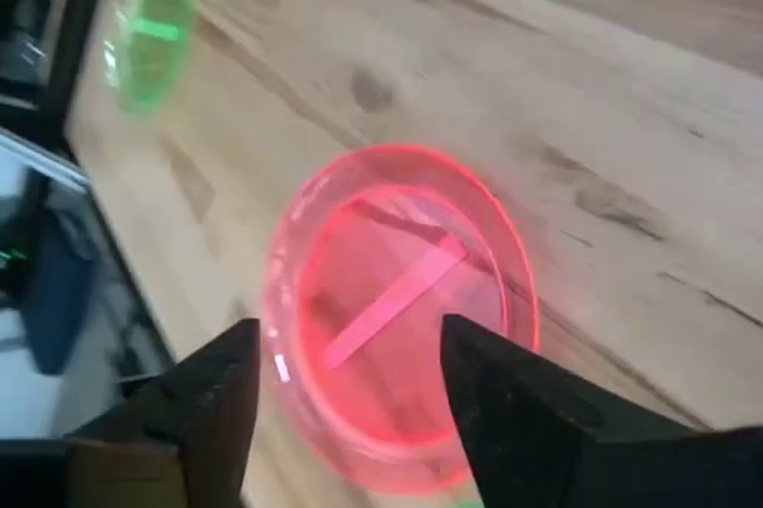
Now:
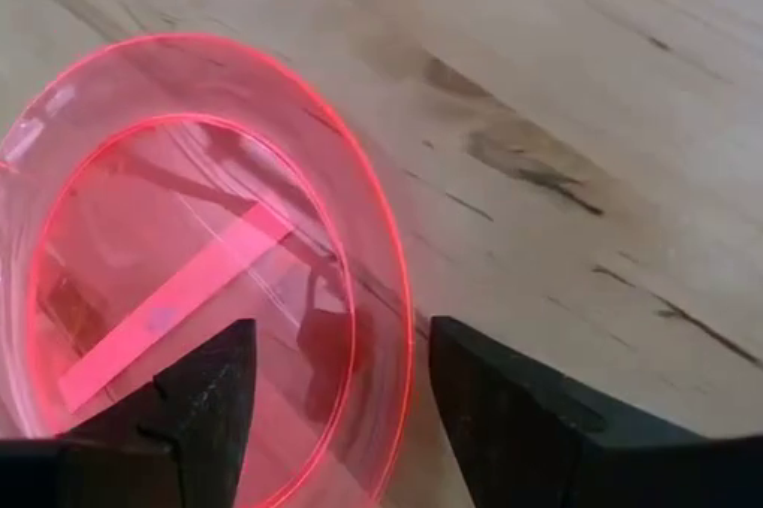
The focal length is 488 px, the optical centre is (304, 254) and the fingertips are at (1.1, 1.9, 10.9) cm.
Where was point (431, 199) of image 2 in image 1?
[550, 233]
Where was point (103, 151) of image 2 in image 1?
[348, 211]
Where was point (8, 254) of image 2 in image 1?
[290, 277]
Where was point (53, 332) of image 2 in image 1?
[319, 322]
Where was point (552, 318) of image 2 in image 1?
[633, 305]
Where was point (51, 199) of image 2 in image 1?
[315, 241]
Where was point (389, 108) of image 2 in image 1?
[521, 179]
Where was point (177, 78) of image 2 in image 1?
[390, 167]
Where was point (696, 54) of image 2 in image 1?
[722, 139]
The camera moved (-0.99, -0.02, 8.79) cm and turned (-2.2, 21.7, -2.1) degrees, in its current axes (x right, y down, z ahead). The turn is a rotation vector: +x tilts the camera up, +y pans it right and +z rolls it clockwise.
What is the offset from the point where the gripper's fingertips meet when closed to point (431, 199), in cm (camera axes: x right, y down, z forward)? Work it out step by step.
In image 1: (550, 233)
Lens distortion: small
Corrected for the turn = (550, 233) rotated by (2.2, -21.7, 2.1) degrees = (348, 222)
Disparity in x = 348 - 431 = -83 px
Pixels from centre = 348 - 304 = 44 px
Depth = (focal length * move right - pixels from centre * move ahead) / disparity = (488 * (-0.99) - 44 * 8.79) / (-83) = (-483.12 - 386.76) / (-83) = -869.88 / (-83) = 10.5 cm
Right of the camera = (x - centre x) * depth / focal length = (431 - 304) * 10.5 / 488 = 2.7 cm
Down from the camera = (y - centre y) * depth / focal length = (199 - 254) * 10.5 / 488 = -1.2 cm
From the fingertips = (right, down, depth) - fingertips = (2.7, -1.2, 10.5) - (1.1, 1.9, 10.9) = (1.6, -3.1, -0.4) cm
Would closing now pinch that exact spot? no
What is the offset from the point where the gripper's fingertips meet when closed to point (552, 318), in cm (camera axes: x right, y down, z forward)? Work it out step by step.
In image 1: (633, 305)
Lens distortion: small
Corrected for the turn = (633, 305) rotated by (2.2, -21.7, 2.1) degrees = (408, 287)
Disparity in x = 408 - 552 = -144 px
Pixels from centre = 408 - 304 = 104 px
Depth = (focal length * move right - pixels from centre * move ahead) / disparity = (488 * (-0.99) - 104 * 8.79) / (-144) = (-483.12 - 914.16) / (-144) = -1397.28 / (-144) = 9.7 cm
Right of the camera = (x - centre x) * depth / focal length = (552 - 304) * 9.7 / 488 = 4.9 cm
Down from the camera = (y - centre y) * depth / focal length = (318 - 254) * 9.7 / 488 = 1.3 cm
From the fingertips = (right, down, depth) - fingertips = (4.9, 1.3, 9.7) - (1.1, 1.9, 10.9) = (3.8, -0.6, -1.2) cm
Would closing now pinch that exact spot? maybe
